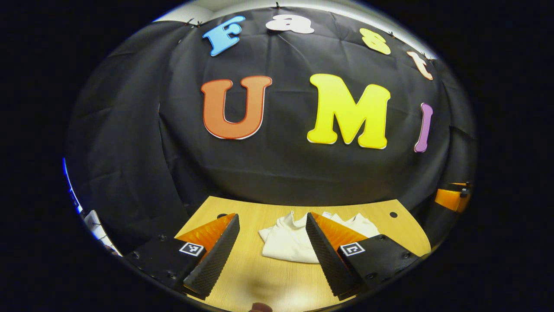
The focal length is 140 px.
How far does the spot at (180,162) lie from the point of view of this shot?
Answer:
50.1 centimetres.
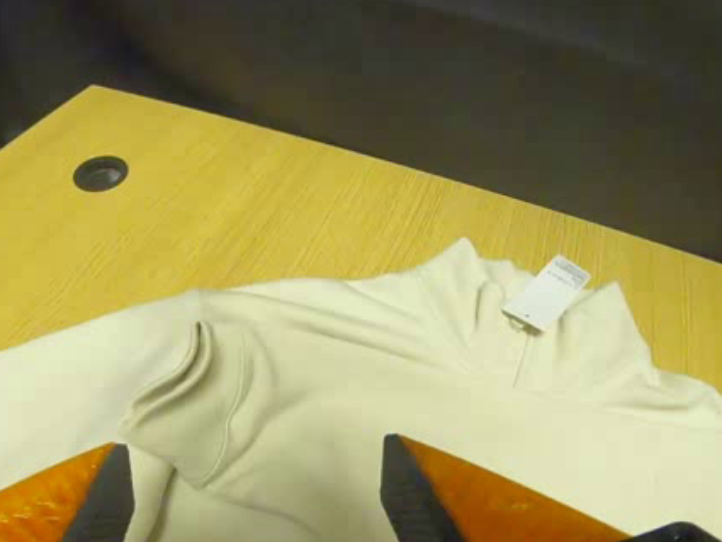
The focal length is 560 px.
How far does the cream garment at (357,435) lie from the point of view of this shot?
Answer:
30.9 centimetres.
